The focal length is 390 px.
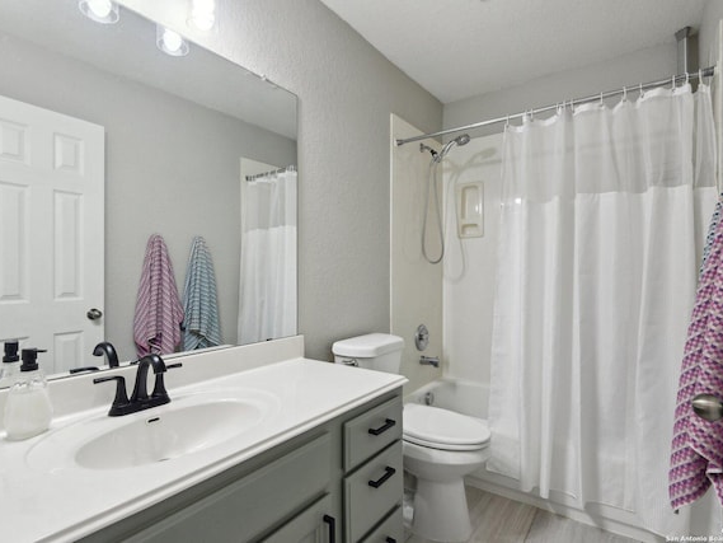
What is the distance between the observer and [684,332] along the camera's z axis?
1.58m

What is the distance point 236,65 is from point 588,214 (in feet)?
5.38

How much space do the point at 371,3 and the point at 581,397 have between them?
2042mm

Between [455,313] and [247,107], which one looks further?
[455,313]

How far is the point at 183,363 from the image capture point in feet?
4.03

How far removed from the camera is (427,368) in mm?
2520

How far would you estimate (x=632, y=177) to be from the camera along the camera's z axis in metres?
1.72

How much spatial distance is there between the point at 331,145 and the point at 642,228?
4.74 ft

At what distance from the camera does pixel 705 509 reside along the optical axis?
156 cm

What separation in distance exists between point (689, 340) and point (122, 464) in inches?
56.3

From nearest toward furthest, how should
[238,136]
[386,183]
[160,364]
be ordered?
[160,364] → [238,136] → [386,183]

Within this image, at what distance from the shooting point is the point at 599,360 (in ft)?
5.86

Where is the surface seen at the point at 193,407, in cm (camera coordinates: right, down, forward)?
(-46, 37, 108)

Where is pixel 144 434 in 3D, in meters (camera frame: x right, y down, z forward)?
(-0.54, 0.41, 0.99)

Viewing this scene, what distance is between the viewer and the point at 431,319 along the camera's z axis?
2580 millimetres

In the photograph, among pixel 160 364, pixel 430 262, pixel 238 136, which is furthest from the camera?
pixel 430 262

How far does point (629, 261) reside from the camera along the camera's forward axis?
1.72m

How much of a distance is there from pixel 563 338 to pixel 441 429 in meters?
0.73

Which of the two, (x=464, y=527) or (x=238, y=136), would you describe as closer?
(x=238, y=136)

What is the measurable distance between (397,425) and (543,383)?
975mm

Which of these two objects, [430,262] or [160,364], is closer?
[160,364]

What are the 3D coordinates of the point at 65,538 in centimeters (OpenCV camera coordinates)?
(-40, 36, 54)

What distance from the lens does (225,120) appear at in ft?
4.56
